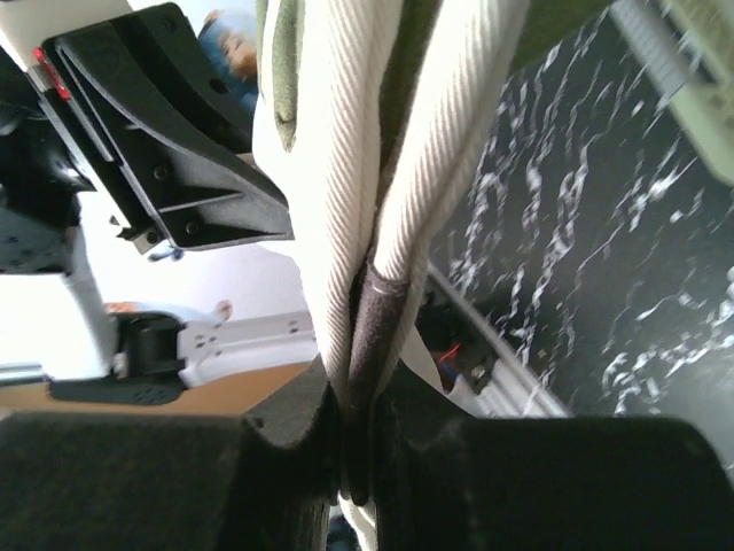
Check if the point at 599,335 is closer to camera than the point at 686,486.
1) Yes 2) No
2

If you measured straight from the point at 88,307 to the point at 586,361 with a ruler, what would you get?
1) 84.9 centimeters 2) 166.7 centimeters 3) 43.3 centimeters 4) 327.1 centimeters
3

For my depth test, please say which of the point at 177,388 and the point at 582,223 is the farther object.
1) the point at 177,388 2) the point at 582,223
1

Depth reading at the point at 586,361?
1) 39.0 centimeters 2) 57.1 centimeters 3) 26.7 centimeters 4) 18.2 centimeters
1

